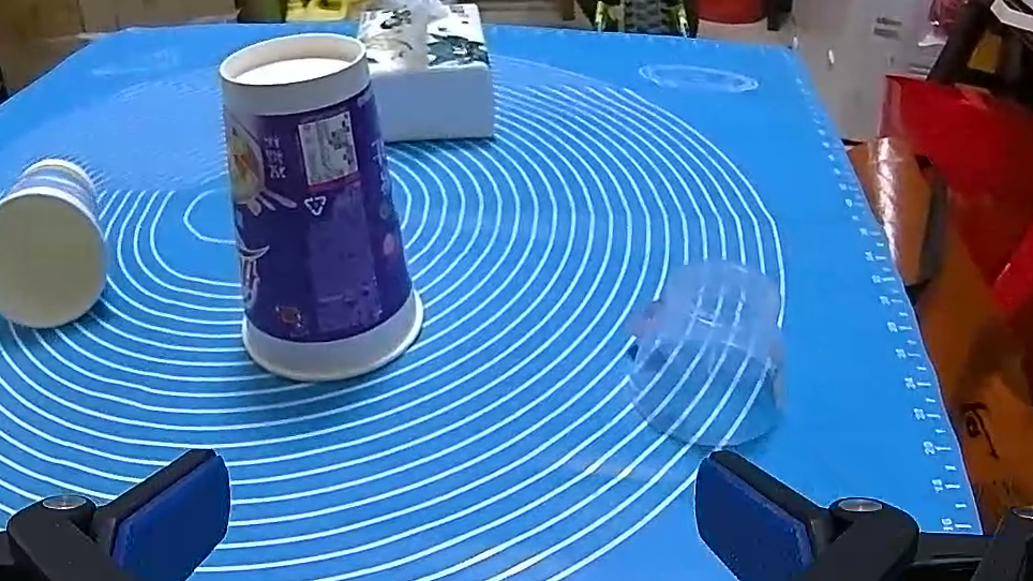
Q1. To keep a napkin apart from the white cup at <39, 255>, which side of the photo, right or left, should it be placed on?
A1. right

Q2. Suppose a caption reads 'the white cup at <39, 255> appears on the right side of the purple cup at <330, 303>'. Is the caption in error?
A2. yes

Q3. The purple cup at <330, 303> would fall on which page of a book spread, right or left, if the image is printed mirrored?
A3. right

